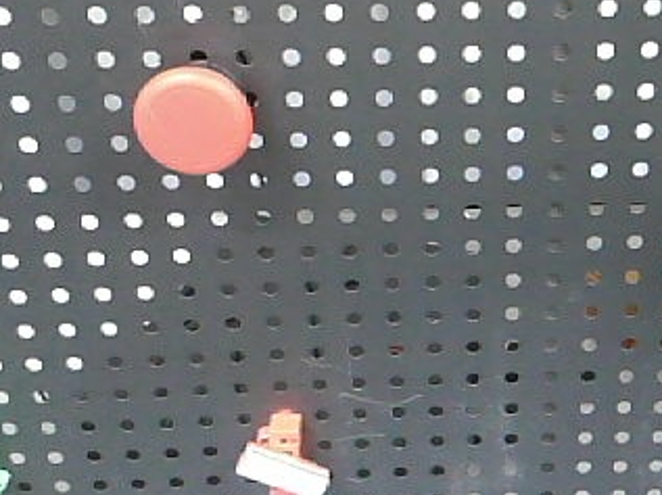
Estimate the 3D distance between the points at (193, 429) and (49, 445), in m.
0.06
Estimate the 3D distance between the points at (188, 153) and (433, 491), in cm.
19.2
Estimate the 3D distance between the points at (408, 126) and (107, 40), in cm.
10.7
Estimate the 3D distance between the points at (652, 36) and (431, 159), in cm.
9.1
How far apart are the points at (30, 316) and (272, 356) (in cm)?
9.4
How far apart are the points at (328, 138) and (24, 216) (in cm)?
11.9
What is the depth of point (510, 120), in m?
0.37
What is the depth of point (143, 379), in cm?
41.6
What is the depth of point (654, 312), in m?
0.41
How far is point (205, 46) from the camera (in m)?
0.35
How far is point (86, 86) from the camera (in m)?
0.36
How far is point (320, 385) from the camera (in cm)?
42.1
